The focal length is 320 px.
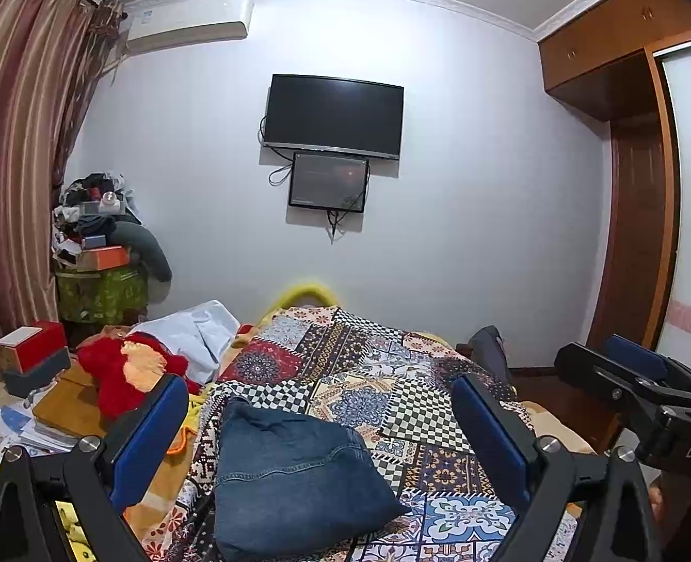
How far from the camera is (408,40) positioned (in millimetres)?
1542

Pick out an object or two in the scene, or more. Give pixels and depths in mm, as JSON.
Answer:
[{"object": "white cloth", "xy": [195, 331], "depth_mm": 1018}, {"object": "patchwork bedspread", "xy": [422, 419], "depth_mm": 590}, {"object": "red plush toy", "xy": [128, 367], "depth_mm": 582}]

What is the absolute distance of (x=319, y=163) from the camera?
63.44 inches

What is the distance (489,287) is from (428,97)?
1234 millimetres

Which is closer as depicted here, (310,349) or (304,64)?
(310,349)

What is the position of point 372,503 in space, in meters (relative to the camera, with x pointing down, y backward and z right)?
(0.265, -0.311, 0.038)

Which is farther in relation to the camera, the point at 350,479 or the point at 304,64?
the point at 304,64

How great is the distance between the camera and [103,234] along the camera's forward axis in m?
1.274

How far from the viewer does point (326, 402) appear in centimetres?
65.3

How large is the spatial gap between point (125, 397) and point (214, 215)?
137.1cm

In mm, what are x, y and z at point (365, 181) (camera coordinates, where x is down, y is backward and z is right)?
(-534, -1650, 113)

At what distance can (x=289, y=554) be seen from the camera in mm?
280

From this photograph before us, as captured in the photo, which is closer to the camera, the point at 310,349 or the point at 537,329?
the point at 310,349

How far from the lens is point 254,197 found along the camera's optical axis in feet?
5.575

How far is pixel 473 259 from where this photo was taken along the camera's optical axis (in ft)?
6.067

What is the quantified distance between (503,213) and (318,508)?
1947mm

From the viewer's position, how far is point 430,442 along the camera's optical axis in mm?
533

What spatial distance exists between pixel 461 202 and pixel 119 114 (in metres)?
2.302
